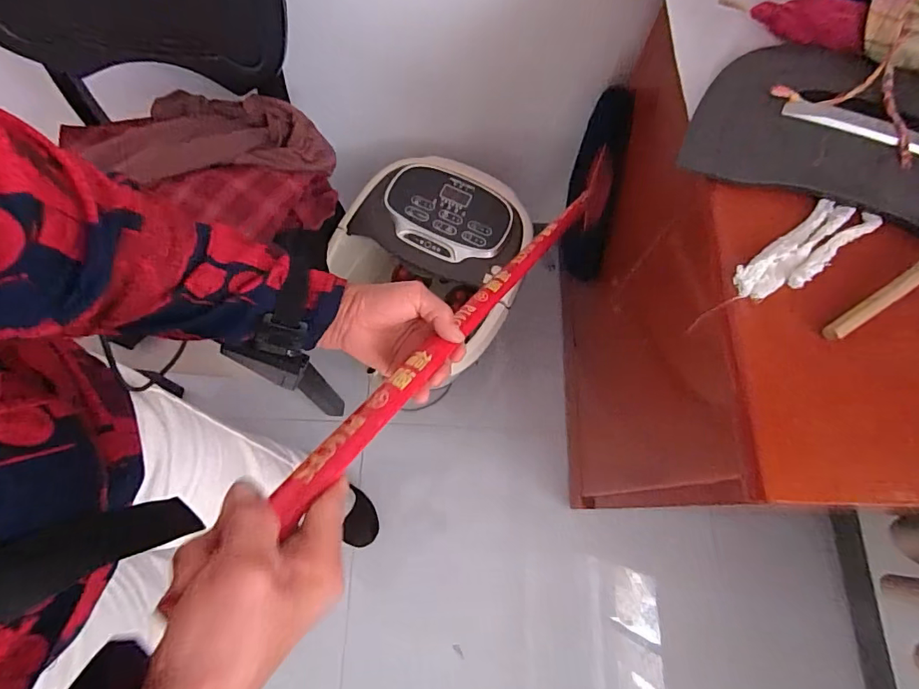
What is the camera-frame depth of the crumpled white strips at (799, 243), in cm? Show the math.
Edge pixels: (738, 298), (854, 207)
Actual size across the line of sight ≈ 13.1 cm
Size in pixels = √((854 - 738)² + (298 - 207)²) = 147 px
Focal length ≈ 490 px
Distance = focal length × actual size / size in pixels = 490 × 13.1 / 147 = 43.7 cm
